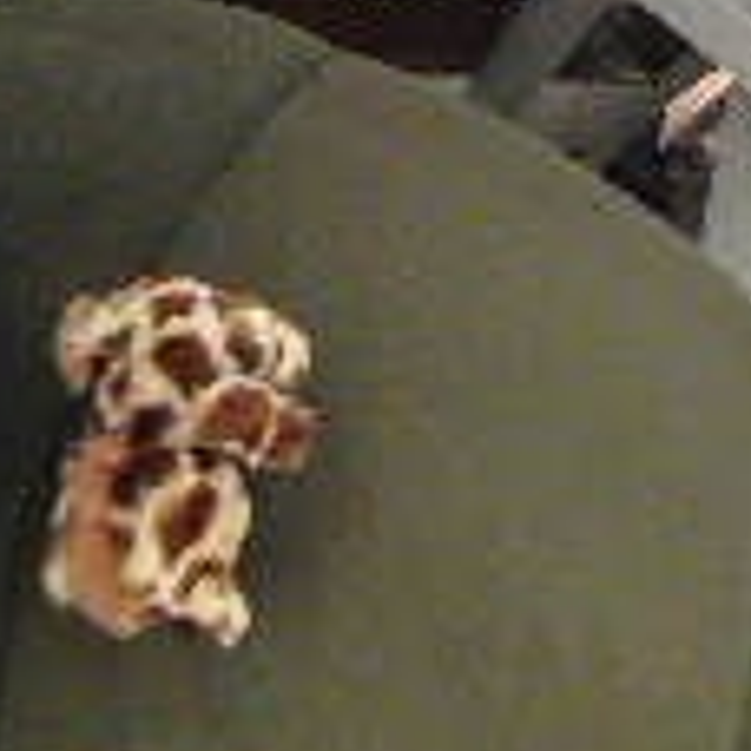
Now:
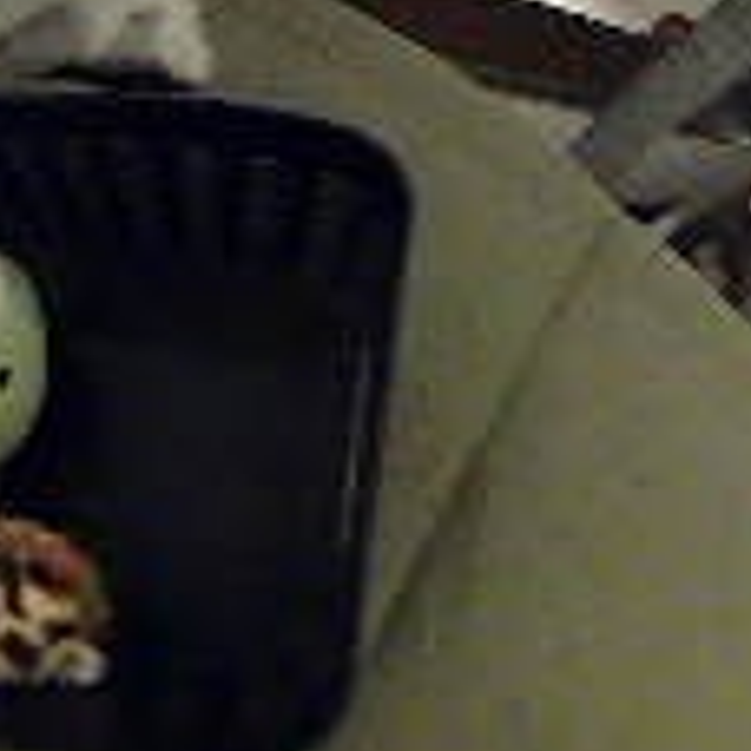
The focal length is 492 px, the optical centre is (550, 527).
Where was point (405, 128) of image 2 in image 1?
[83, 52]
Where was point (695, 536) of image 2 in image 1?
[480, 389]
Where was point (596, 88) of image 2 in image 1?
[469, 50]
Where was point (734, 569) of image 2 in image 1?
[564, 432]
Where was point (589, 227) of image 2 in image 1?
[290, 68]
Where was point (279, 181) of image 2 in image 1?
out of view
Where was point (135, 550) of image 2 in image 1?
out of view
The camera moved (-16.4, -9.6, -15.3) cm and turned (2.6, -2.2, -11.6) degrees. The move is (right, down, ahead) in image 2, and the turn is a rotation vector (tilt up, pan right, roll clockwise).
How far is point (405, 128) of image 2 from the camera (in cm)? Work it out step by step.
Same point in image 1: (83, 52)
Lens distortion: too large to triangulate
Depth ≈ 35.6 cm
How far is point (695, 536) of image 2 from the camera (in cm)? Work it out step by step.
Same point in image 1: (480, 389)
Lens distortion: small
Without the rotation = (480, 389) rotated by (-2.6, 2.2, 11.6) degrees = (526, 404)
Parallax in x = 526 − 695 = -169 px
Pixels from centre = 526 − 550 = -24 px
Depth = (focal length × move right − pixels from centre × move ahead) ÷ parallax = (492 × (-16.4) − (-24) × (-15.3)) ÷ (-169) = (-8068.8 − 367.2) ÷ (-169) = -8436 ÷ (-169) = 49.9 cm
